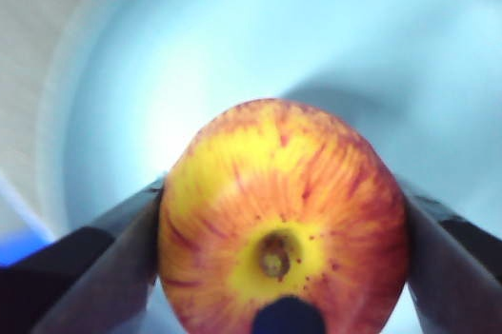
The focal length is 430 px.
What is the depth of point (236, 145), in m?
0.099
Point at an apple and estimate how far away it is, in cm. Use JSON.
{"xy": [281, 206], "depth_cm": 9.7}
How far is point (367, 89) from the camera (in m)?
0.169
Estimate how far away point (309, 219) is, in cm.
9.8
